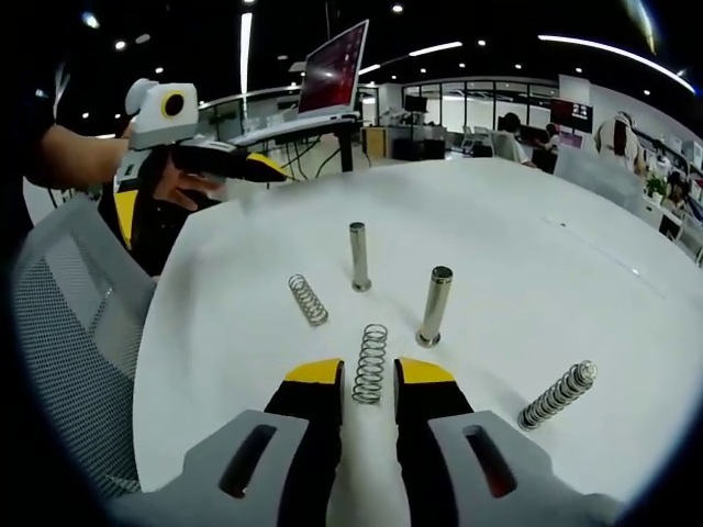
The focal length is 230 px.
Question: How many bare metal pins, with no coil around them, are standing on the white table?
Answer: Two bare metal pins are standing on the table.

Question: Does the camera see the spot at pixel [370, 208] at a greater distance than the spot at pixel [342, 123]?
Answer: nope

Question: Guess how far the loose spring located at [372, 362] is from the lens.
Answer: 13.7 cm

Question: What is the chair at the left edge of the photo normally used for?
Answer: It is normally used for sitting on.

Question: How much distance separates the camera from the spot at pixel [547, 245]?
Answer: 23.8 cm

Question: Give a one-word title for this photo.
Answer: Springs

Question: Along the viewing direction, how far away is the desk located at [526, 273]?
Answer: 19.6 cm

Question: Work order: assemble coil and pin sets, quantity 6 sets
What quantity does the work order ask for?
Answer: The work order asks for 6 sets.

